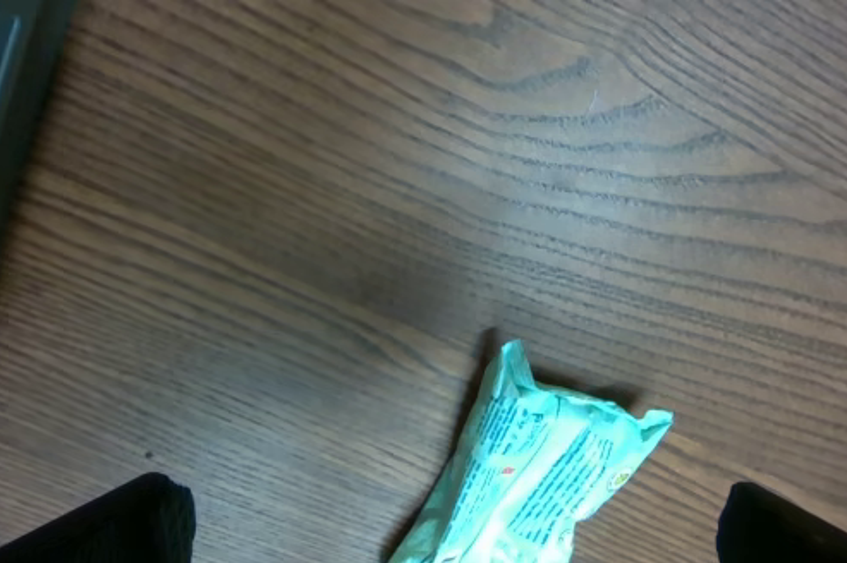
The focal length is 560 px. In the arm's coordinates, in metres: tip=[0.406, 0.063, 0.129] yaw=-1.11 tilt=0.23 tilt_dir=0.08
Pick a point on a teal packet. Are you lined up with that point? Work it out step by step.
Teal packet: at (554, 447)
Going straight down, the gripper lands at: (419, 313)
Offset right in the picture ≈ 0.050 m
Offset up in the picture ≈ -0.046 m
Picture right, in the arm's axes = (cos(yaw), sin(yaw)) = (cos(-1.11), sin(-1.11)) = (0.445, -0.896)
Picture up, in the arm's axes = (-sin(yaw), cos(yaw)) = (0.896, 0.445)
Move = offset right × picture right + offset up × picture up = 0.050 × (0.445, -0.896) + (-0.046) × (0.896, 0.445) = (-0.019, -0.065) m
New position = tip + move = (0.406, 0.063) + (-0.019, -0.065) = (0.387, -0.002) m
Distance to move = √((-0.019)² + (-0.065)²) = 0.068 m
Lined up (within 0.02 m)? 0.068 ≥ 0.02, so no
